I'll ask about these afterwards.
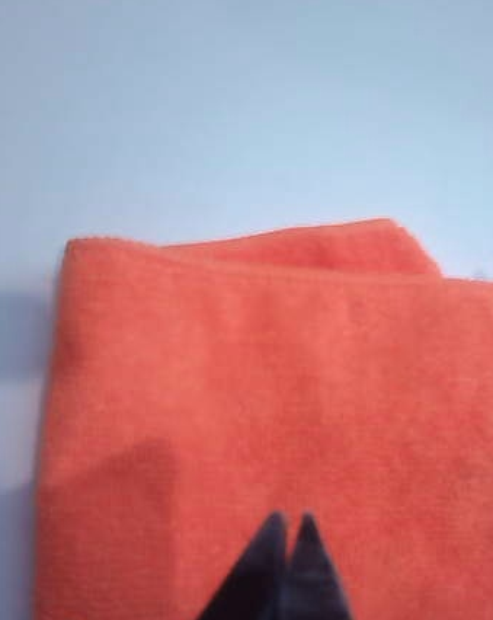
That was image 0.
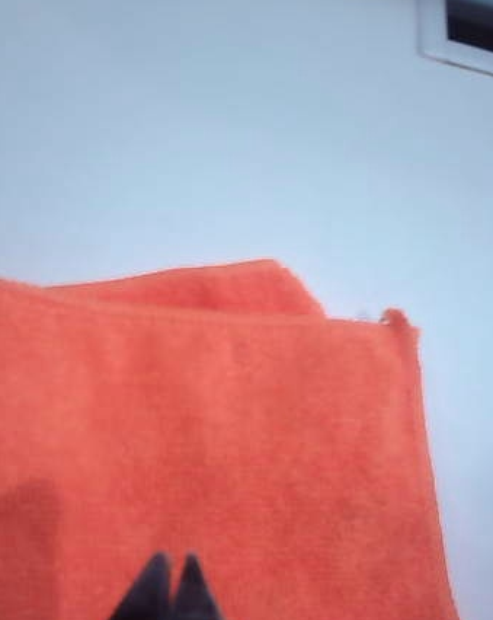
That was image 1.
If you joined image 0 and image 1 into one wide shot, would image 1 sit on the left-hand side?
No.
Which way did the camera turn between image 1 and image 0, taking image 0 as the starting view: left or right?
Right.
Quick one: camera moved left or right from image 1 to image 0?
Left.
